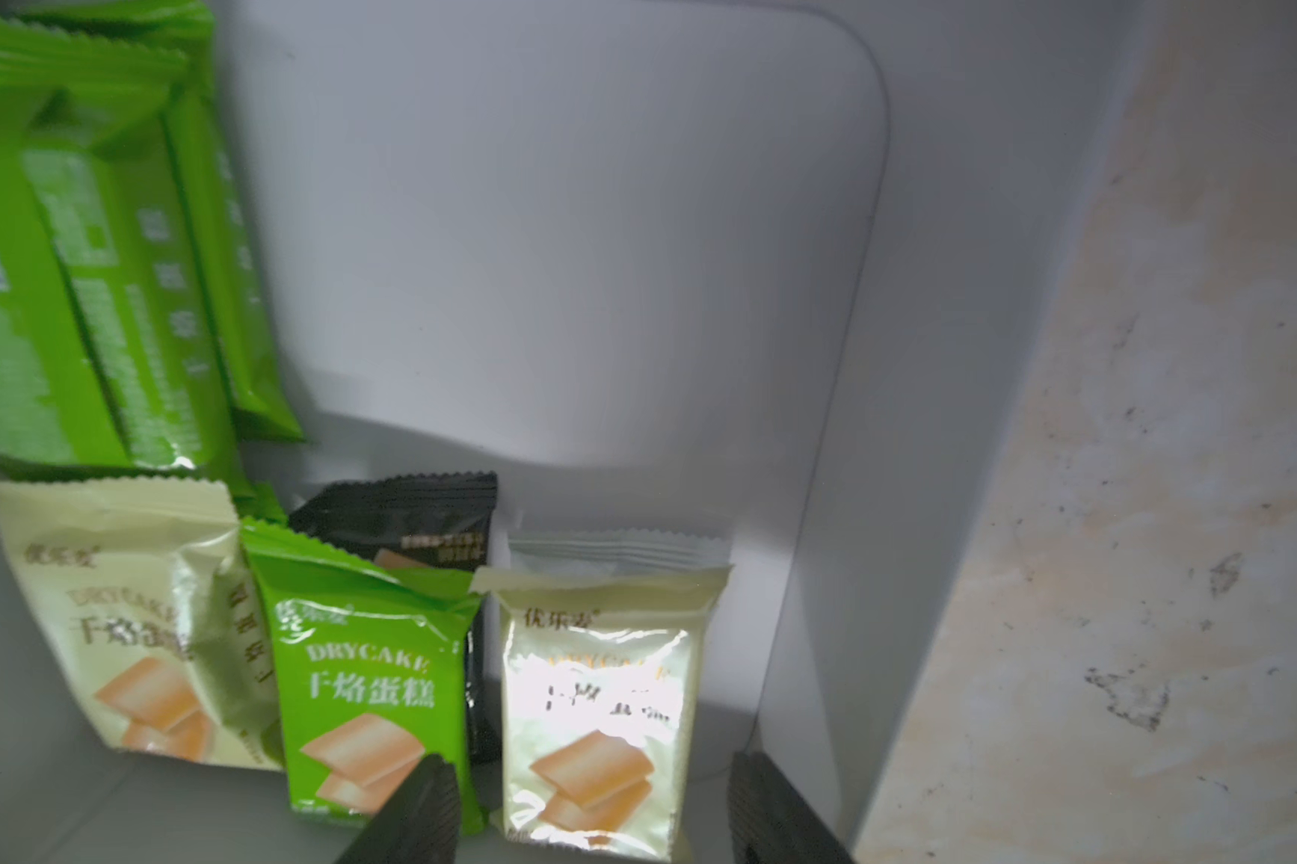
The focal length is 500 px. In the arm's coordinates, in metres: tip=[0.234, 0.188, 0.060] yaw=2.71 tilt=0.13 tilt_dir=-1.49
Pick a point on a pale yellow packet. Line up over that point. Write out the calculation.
Pale yellow packet: at (596, 682)
Spot straight below the gripper: (603, 703)
Error right in the image ≈ -0.002 m
Error up in the image ≈ 0.004 m
Image right, in the arm's axes = (cos(yaw), sin(yaw)) = (cos(2.71), sin(2.71)) = (-0.908, 0.418)
Image up, in the arm's axes = (-sin(yaw), cos(yaw)) = (-0.418, -0.908)
Move = error right × image right + error up × image up = -0.002 × (-0.908, 0.418) + 0.004 × (-0.418, -0.908) = (0.000, -0.004) m
Target = tip + move = (0.234, 0.188) + (0.000, -0.004) = (0.234, 0.184) m
Distance to move = √(0.000² + (-0.004)²) = 0.004 m
Already lined up (within 0.02 m)? 0.004 < 0.02, so yes
